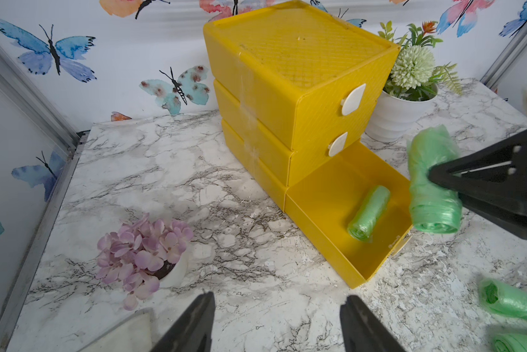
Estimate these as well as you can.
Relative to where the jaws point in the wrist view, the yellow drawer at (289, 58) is 10 cm up.
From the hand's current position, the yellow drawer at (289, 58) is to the right.
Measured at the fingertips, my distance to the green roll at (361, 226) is 28 cm.
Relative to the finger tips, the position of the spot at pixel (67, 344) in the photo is lower.
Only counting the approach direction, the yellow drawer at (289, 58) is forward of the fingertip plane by 23 cm.
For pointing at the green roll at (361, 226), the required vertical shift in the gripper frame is down.
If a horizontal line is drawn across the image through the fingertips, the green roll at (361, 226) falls above it.
